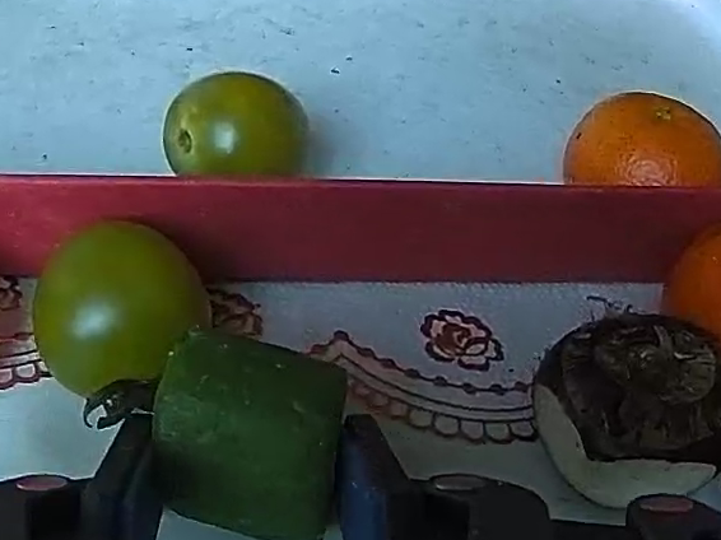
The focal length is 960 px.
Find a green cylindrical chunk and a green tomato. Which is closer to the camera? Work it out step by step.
Green cylindrical chunk: at (254, 440), depth ~ 13.9 cm
Green tomato: at (120, 308), depth ~ 16.9 cm
Comparison: 13.9 < 16.9
Closer: green cylindrical chunk
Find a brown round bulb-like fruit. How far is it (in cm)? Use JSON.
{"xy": [636, 408], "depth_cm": 16.3}
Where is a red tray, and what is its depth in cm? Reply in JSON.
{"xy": [387, 232], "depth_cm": 20.2}
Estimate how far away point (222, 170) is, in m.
0.214
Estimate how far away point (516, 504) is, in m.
0.097
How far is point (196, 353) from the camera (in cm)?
14.8
